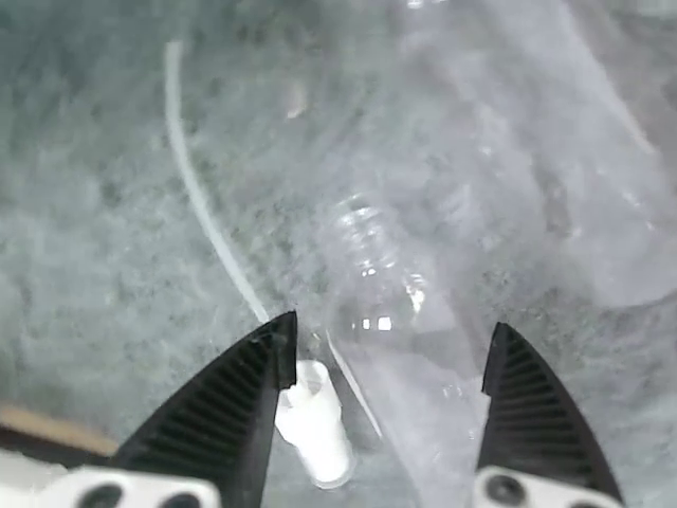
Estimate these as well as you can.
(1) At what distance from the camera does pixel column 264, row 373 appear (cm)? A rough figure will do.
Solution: approximately 11cm
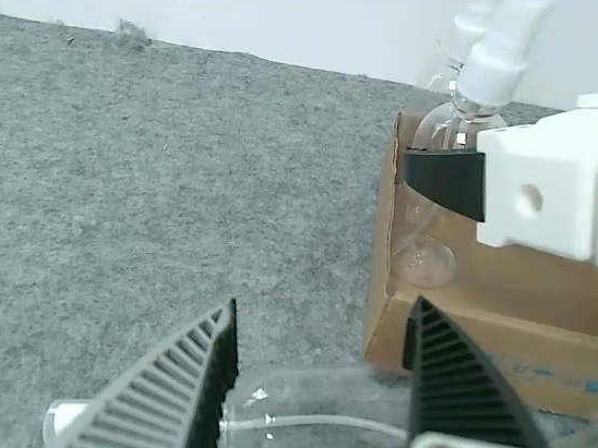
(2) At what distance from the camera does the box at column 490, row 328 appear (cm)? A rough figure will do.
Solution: approximately 20cm
